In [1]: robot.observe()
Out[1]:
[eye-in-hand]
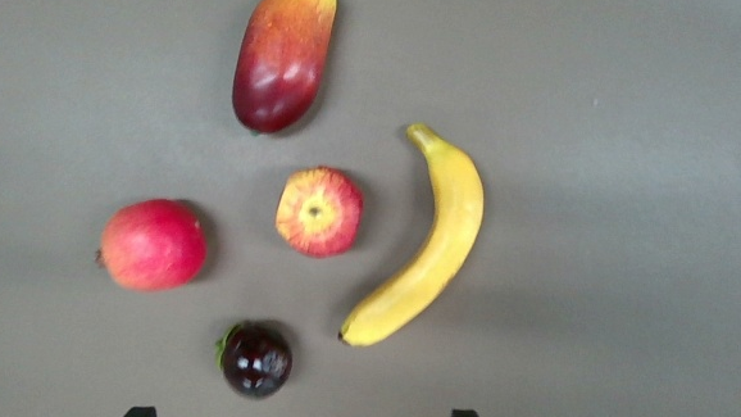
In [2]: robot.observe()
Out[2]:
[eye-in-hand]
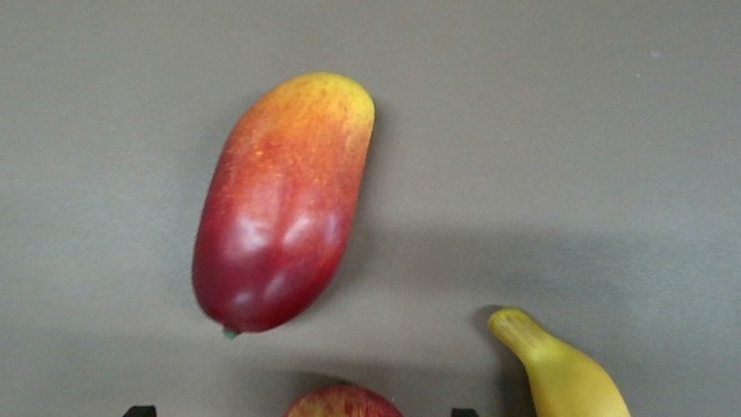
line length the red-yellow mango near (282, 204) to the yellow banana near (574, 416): 6 inches
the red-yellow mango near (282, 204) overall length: 5 inches
